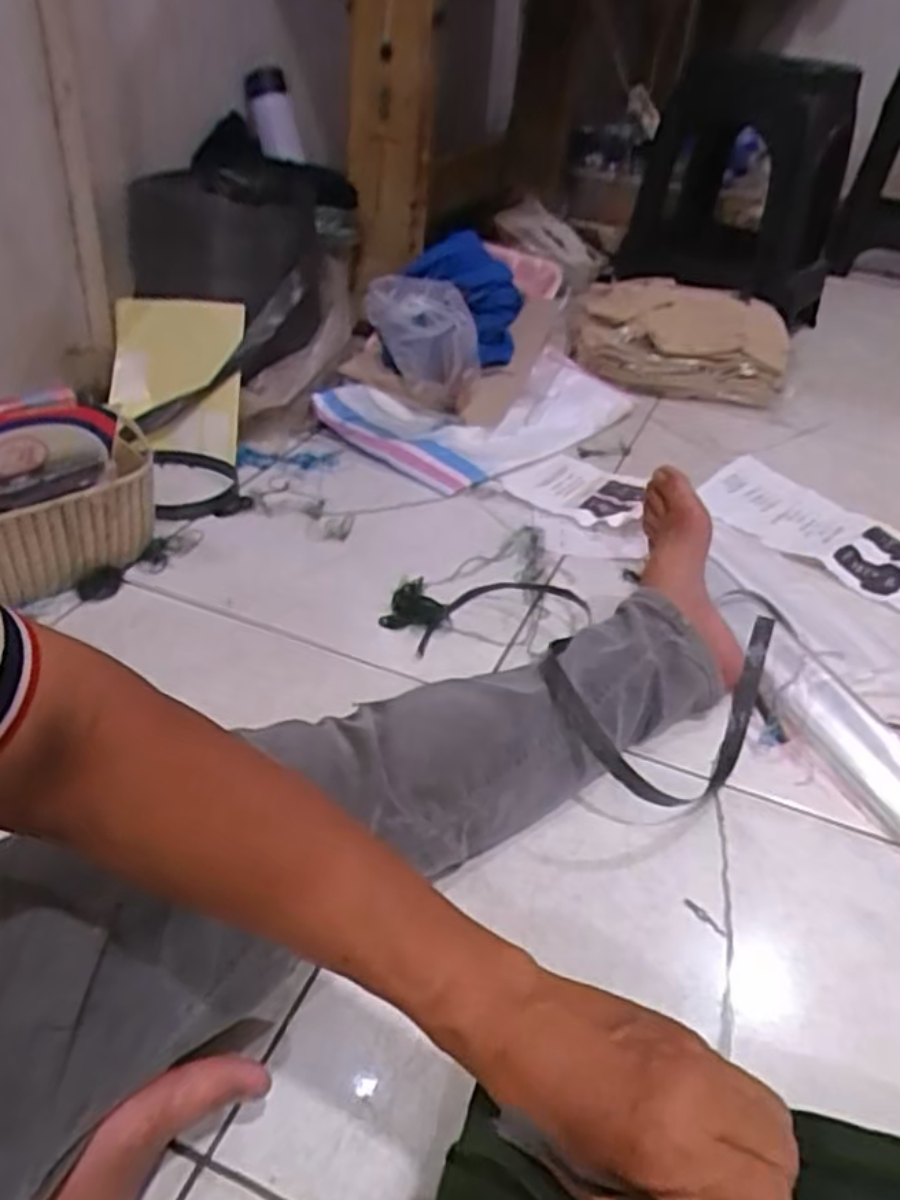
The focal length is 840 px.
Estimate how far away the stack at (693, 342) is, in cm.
138.1
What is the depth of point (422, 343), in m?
1.10
